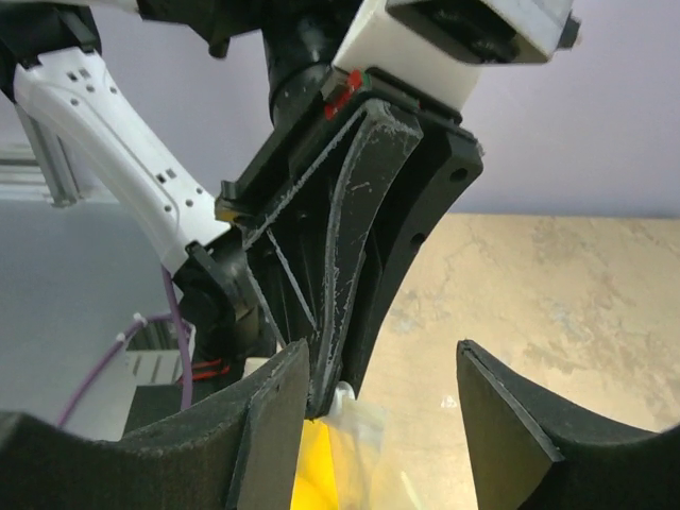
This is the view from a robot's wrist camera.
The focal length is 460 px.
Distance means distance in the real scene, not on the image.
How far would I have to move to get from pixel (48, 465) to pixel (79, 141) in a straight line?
42.0 cm
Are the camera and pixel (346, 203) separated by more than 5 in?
yep
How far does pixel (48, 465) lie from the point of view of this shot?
4.0 cm
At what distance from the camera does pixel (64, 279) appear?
57.3 cm
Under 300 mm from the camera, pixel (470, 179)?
yep
